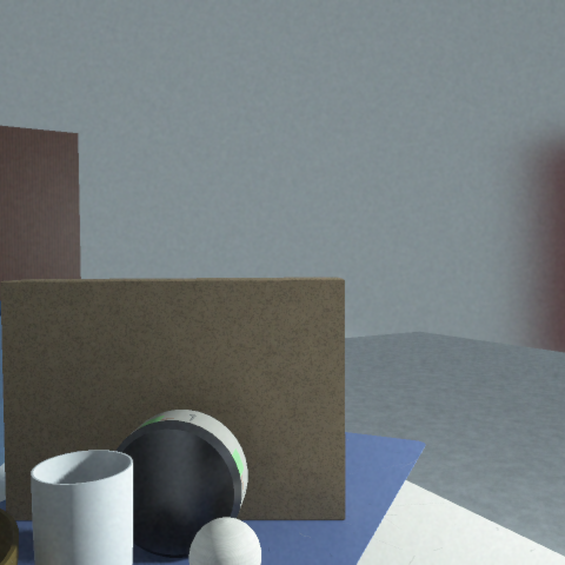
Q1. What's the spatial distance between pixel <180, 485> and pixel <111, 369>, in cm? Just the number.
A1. 9.9

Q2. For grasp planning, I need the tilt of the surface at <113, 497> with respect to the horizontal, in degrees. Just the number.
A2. 90

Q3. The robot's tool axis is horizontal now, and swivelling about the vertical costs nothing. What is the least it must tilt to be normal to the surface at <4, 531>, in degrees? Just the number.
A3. 4

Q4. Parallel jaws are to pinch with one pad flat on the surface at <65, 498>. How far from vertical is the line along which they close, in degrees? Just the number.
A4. 90

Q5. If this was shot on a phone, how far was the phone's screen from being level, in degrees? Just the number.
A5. 88

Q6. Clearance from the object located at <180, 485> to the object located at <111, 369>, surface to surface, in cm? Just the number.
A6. 1.6

